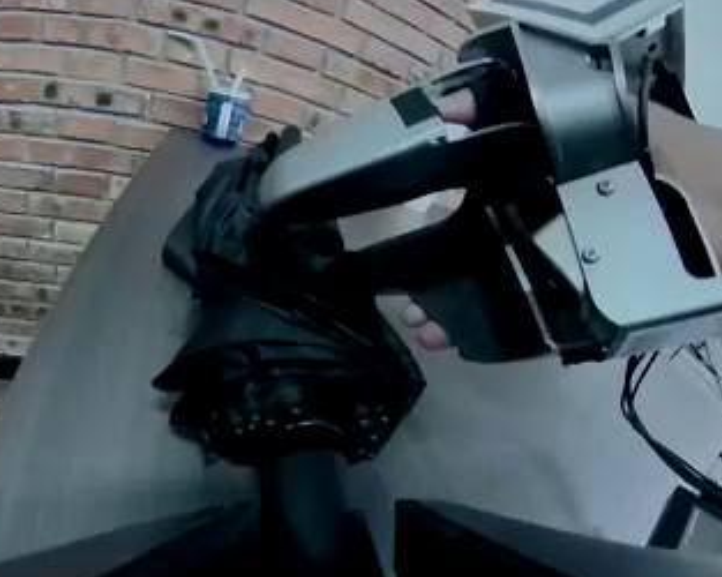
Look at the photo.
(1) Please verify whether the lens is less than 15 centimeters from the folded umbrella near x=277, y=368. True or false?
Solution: true
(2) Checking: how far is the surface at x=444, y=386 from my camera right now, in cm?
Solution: It's 23.8 centimeters away.
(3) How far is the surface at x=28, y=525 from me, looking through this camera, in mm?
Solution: Maybe 67 millimeters.
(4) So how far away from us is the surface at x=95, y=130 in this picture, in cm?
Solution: 56.7 centimeters or so.
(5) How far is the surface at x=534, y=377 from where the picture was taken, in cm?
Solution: 31.0 centimeters from the camera.
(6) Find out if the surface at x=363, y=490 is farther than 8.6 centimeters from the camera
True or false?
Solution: true
